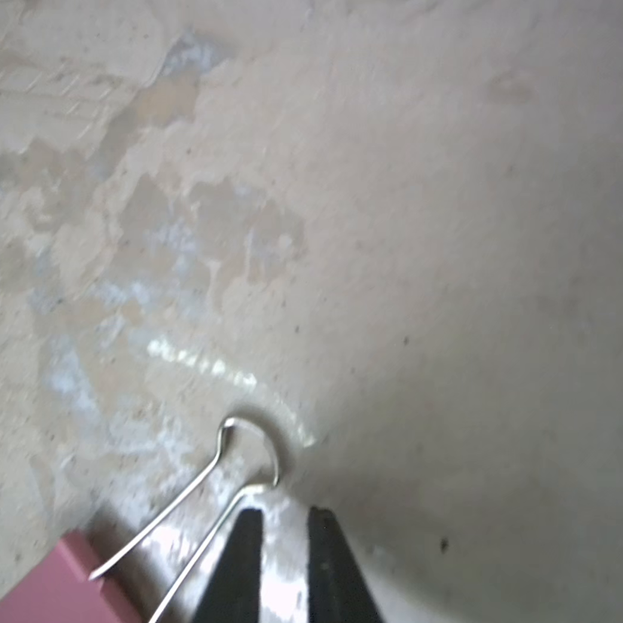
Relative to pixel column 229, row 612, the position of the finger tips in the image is higher.
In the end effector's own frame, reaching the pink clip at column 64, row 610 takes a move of 6.8 cm left, 4.4 cm down and 0.9 cm forward.
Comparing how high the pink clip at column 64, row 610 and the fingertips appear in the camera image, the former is lower.
